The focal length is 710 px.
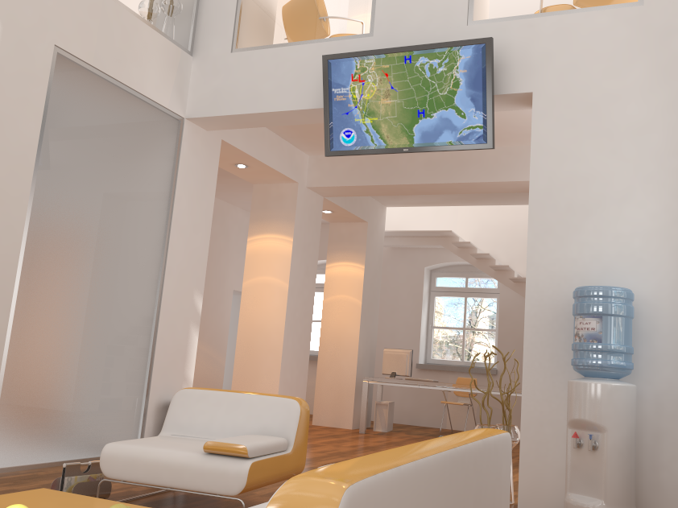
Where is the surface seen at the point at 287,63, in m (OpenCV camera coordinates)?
(-0.45, -1.67, 6.22)

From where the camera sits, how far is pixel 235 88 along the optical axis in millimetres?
6406

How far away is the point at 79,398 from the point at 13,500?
2.18 meters

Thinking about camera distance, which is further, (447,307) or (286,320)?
(447,307)

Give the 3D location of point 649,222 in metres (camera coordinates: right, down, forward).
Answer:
(2.11, -0.21, 4.77)

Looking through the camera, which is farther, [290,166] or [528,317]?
[290,166]

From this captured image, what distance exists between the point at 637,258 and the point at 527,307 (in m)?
0.81

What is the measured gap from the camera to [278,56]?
6.27m

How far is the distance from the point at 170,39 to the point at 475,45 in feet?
9.15

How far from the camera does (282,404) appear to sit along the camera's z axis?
4.45 m

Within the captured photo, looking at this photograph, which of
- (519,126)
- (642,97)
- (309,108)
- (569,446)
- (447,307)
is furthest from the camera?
(447,307)

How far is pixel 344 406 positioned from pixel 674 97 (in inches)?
264

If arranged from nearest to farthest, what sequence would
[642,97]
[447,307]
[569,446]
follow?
[569,446] < [642,97] < [447,307]

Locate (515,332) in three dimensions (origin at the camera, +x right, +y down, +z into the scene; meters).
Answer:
(2.82, 1.26, 11.31)

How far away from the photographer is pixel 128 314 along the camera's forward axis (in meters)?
5.98

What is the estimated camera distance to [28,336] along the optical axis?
507cm

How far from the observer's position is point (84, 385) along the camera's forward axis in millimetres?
5553

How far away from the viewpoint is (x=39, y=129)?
16.7 feet

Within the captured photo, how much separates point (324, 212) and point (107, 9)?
4.88 m

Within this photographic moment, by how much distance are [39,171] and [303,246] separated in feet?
13.1

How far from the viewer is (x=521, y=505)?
15.7ft

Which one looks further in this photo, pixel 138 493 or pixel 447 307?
pixel 447 307

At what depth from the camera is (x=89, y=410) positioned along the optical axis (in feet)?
18.4
